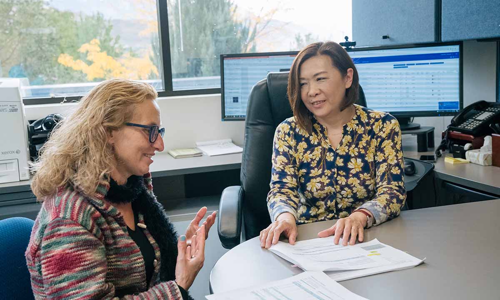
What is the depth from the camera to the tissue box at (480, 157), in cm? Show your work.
Edges: (465, 157), (491, 157)
True size across the view ≈ 11.1 cm
Size in the image = 491 - 465 = 26 px
Focal length ≈ 470 px
Depth = focal length × true size / size in the image = 470 × 11.1 / 26 = 200.7 cm
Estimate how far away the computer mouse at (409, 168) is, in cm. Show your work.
Edges: (409, 159), (409, 176)
True size across the view ≈ 7.0 cm
Size in the image = 176 - 159 = 17 px
Depth = focal length × true size / size in the image = 470 × 7.0 / 17 = 193.5 cm
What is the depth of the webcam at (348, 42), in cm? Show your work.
Edges: (343, 38), (355, 46)
True size across the view ≈ 7.5 cm
Size in the image = √((355 - 343)² + (46 - 38)²) = 14 px
Depth = focal length × true size / size in the image = 470 × 7.5 / 14 = 251.8 cm
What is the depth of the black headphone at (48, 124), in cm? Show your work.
Edges: (30, 129), (62, 115)
True size across the view ≈ 16.4 cm
Size in the image = √((62 - 30)² + (129 - 115)²) = 35 px
Depth = focal length × true size / size in the image = 470 × 16.4 / 35 = 220.2 cm
